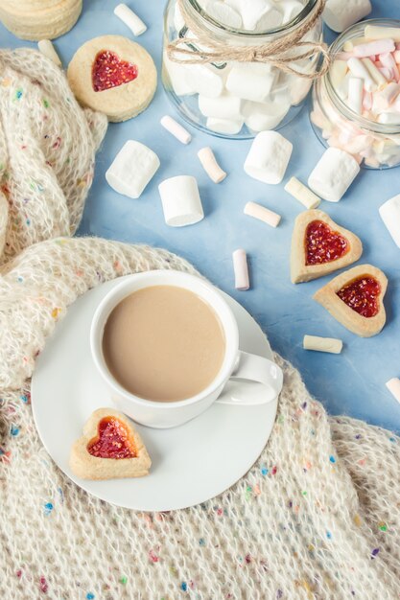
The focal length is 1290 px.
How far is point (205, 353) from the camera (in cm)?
74.6
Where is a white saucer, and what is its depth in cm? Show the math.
Pixel: (170, 450)
Edge pixels: (34, 373), (250, 465)
Span in pixels = √((250 − 34)² + (465 − 373)²) = 235 px
Actual span ≈ 14.2 cm
Distance = focal length × actual span ÷ span in pixels = 1290 × 14.2 ÷ 235 = 77.9 cm
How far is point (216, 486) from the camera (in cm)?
77.5
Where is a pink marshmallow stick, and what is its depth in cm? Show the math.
Pixel: (374, 48)
Edge pixels: (353, 52), (393, 44)
Span in pixels = √((393 − 353)² + (52 − 44)²) = 41 px
Actual span ≈ 2.7 cm
Distance = focal length × actual span ÷ span in pixels = 1290 × 2.7 ÷ 41 = 85.0 cm
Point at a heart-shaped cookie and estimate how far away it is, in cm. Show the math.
Pixel: (109, 449)
Edge pixels: (74, 443), (149, 456)
Span in pixels = √((149 − 74)² + (456 − 443)²) = 76 px
Actual span ≈ 4.5 cm
Distance = focal length × actual span ÷ span in pixels = 1290 × 4.5 ÷ 76 = 76.4 cm
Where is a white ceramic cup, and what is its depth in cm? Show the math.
Pixel: (228, 370)
Edge pixels: (94, 314), (274, 397)
Span in pixels = √((274 − 94)² + (397 − 314)²) = 198 px
Actual span ≈ 11.4 cm
Distance = focal length × actual span ÷ span in pixels = 1290 × 11.4 ÷ 198 = 74.3 cm
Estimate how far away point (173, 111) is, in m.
0.890
